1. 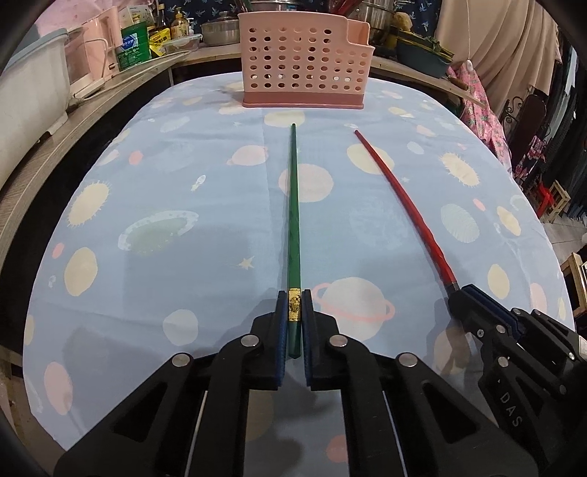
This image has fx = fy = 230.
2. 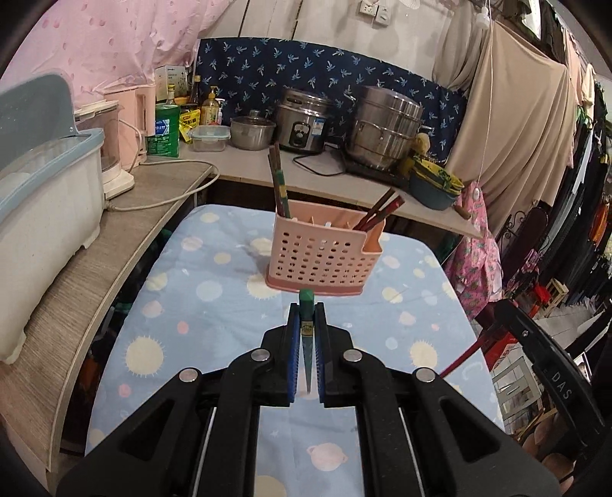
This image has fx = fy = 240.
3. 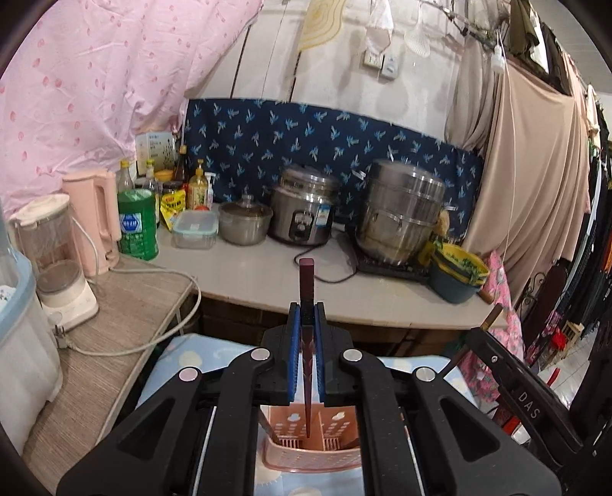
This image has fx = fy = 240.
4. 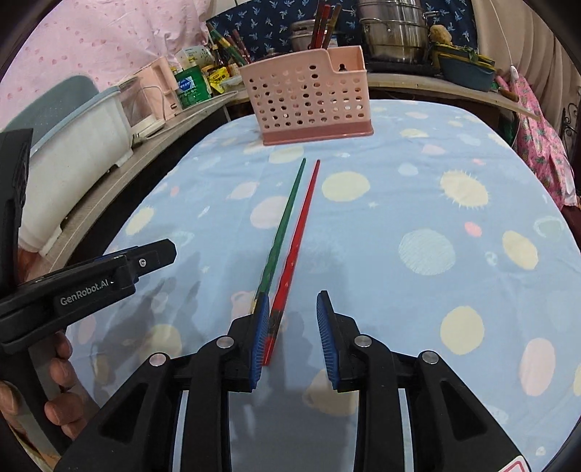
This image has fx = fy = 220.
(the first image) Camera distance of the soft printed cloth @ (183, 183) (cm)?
~18.6 centimeters
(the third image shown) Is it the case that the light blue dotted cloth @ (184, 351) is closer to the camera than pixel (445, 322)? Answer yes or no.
yes
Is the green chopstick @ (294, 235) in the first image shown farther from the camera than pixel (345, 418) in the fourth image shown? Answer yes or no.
yes
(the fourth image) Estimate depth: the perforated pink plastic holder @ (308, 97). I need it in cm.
~27.9 centimeters
